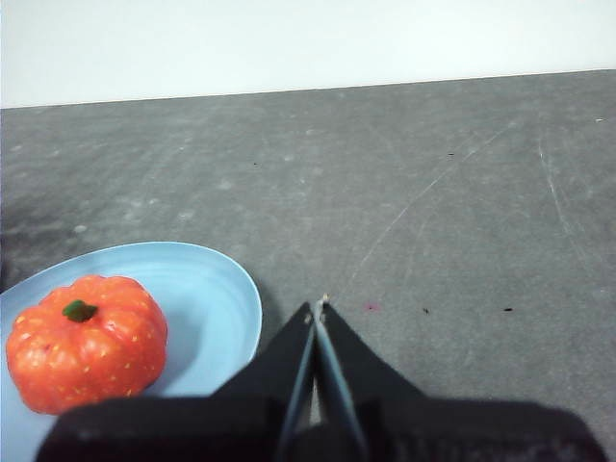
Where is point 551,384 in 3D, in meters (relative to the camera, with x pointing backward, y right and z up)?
(-0.239, 0.129, -0.085)

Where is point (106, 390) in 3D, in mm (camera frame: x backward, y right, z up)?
(-220, -106, -81)

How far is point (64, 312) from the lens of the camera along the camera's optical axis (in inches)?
8.83

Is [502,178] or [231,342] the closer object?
[231,342]

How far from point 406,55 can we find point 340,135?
0.239 m

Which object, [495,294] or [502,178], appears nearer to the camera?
[495,294]

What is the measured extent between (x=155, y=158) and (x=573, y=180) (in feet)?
1.516

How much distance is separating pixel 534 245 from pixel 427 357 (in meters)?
0.142

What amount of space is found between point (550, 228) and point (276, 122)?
38.7 centimetres

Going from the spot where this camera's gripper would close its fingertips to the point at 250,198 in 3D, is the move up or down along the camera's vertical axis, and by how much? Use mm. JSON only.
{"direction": "up", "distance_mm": 57}

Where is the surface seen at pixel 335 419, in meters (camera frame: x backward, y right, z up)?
(-0.092, 0.004, -0.040)

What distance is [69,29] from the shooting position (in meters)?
0.702

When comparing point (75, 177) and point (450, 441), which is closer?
point (450, 441)

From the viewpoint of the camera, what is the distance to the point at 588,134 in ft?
1.614

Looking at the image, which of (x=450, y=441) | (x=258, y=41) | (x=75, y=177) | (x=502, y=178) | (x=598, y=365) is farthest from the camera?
(x=258, y=41)

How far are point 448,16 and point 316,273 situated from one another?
52.3 cm

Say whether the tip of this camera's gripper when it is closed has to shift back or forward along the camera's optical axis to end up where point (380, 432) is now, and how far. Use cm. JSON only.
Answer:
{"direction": "back", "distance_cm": 7.5}

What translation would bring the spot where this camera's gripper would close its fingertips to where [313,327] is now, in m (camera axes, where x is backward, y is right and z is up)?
(0.025, 0.000, 0.001)

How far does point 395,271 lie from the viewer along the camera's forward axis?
1.070 ft

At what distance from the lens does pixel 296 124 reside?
0.598 metres

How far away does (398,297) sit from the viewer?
0.303 meters

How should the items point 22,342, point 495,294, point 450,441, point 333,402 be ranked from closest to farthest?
1. point 450,441
2. point 333,402
3. point 22,342
4. point 495,294

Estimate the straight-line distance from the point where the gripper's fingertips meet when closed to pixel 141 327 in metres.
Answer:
0.139

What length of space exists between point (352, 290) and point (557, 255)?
0.155 meters

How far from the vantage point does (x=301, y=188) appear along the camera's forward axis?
1.467ft

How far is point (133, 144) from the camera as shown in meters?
0.584

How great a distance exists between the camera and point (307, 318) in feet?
0.371
